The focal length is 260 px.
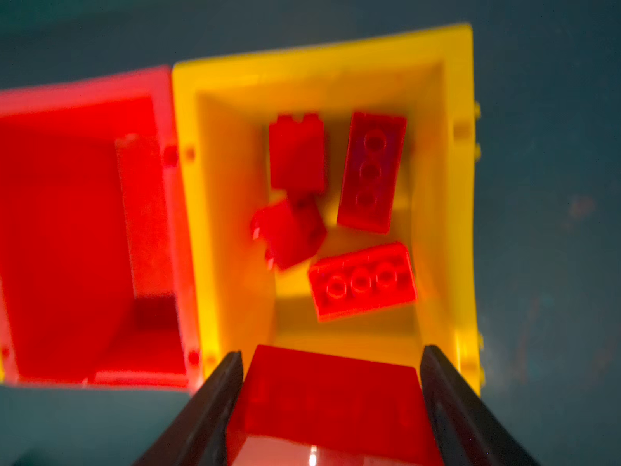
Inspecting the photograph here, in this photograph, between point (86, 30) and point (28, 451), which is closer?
point (86, 30)

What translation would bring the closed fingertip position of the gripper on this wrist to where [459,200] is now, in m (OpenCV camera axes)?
(0.057, -0.058, 0.004)

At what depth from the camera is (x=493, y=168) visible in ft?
0.531

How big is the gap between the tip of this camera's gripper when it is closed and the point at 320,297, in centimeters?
6.9

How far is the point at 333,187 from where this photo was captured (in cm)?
17.7

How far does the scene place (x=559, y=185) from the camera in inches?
6.17

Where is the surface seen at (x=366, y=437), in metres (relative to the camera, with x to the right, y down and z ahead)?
(0.014, 0.048, 0.068)

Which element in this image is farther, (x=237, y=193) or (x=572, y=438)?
(x=572, y=438)

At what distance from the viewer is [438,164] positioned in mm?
111

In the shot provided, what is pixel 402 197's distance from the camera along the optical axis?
0.171 metres

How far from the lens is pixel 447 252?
0.348 feet

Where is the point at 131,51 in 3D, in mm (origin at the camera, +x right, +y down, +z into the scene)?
(-132, -126, 191)

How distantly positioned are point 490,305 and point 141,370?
234 mm

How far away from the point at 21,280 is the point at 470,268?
227 millimetres

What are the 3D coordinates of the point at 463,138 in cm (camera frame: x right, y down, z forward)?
(5.8, -3.4, 9.6)

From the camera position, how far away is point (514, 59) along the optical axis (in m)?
0.149

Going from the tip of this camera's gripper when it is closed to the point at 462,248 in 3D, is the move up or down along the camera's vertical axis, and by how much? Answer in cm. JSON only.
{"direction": "up", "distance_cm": 4.0}

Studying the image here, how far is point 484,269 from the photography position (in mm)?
173

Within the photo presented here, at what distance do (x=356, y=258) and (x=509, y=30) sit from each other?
0.158 m

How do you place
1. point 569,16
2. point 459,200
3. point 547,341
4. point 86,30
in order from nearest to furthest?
1. point 459,200
2. point 569,16
3. point 547,341
4. point 86,30

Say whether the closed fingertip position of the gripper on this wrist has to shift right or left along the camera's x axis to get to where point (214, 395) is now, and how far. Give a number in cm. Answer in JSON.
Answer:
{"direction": "left", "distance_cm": 2.8}

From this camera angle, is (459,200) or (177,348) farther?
(177,348)

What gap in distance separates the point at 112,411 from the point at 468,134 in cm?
33.9

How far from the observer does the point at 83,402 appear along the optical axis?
25.5 cm

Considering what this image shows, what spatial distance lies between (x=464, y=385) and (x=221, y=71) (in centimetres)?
13.2

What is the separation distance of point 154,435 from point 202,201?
0.241 meters

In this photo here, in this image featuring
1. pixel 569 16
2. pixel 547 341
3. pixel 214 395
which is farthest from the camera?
pixel 547 341
